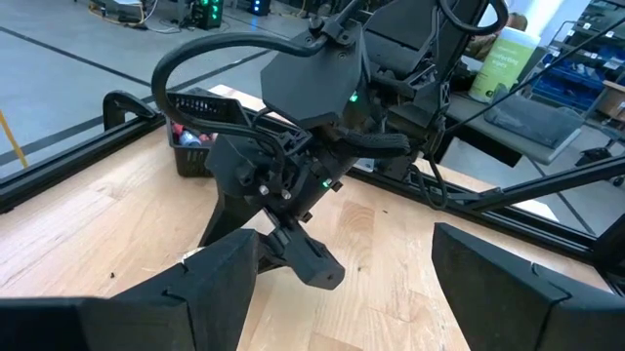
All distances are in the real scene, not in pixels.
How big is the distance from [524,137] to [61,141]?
6.766ft

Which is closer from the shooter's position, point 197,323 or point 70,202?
point 197,323

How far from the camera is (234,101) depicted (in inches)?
19.52

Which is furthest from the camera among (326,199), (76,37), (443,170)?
(76,37)

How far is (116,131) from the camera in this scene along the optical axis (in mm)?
415

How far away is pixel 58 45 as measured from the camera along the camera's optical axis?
261.5 centimetres

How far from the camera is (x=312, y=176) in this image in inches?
9.96

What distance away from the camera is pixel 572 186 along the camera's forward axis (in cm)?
45.4

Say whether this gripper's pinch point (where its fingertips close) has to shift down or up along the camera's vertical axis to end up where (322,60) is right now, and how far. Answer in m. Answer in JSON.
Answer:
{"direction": "up", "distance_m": 0.094}

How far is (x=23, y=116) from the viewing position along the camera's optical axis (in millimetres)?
1736

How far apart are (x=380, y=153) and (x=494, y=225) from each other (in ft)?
1.229

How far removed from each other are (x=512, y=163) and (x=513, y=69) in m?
0.338

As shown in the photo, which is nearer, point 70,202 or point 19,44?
point 70,202

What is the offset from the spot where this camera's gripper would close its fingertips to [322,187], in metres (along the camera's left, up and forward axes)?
(0.004, 0.012, 0.151)

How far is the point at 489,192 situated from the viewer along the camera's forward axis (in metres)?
0.495

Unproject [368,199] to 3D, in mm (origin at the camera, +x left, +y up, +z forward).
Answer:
(-81, -31, 480)

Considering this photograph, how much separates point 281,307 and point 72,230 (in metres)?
0.208

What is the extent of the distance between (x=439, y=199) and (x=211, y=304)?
49.0 centimetres

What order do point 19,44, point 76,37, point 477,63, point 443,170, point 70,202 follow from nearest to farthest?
1. point 70,202
2. point 443,170
3. point 477,63
4. point 19,44
5. point 76,37

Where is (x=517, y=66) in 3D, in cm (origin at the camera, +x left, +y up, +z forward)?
(-57.7, 32.1, 89.6)

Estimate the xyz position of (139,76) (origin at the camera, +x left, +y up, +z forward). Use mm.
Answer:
(1440, 839, 2569)

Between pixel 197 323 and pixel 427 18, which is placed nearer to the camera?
pixel 197 323

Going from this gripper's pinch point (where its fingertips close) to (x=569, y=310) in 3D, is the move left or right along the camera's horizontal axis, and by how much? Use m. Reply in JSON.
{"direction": "right", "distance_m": 0.035}

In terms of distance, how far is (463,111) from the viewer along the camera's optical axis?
833 mm

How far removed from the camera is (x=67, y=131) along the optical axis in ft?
5.695

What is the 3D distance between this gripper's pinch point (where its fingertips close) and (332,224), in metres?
0.301

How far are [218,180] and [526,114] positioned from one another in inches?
31.95
